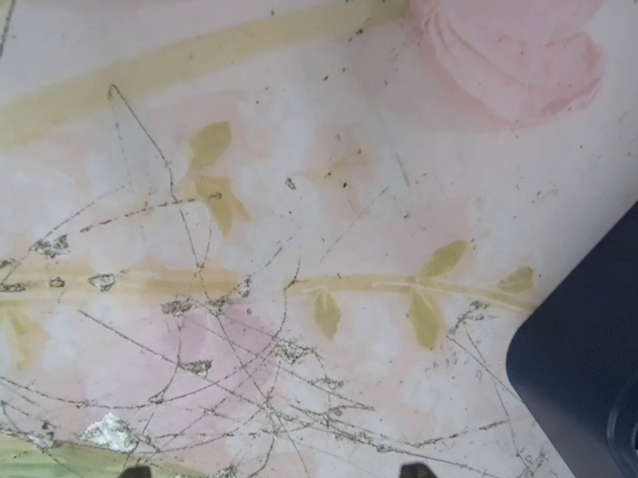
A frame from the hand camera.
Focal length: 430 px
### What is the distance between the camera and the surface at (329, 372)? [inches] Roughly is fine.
Roughly 7 in.

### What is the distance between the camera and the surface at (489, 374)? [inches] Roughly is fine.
Roughly 9 in.

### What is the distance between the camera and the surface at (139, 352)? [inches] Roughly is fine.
Roughly 6 in.

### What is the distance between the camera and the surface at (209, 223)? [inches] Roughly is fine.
Roughly 6 in.

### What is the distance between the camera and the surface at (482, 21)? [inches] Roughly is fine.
Roughly 7 in.

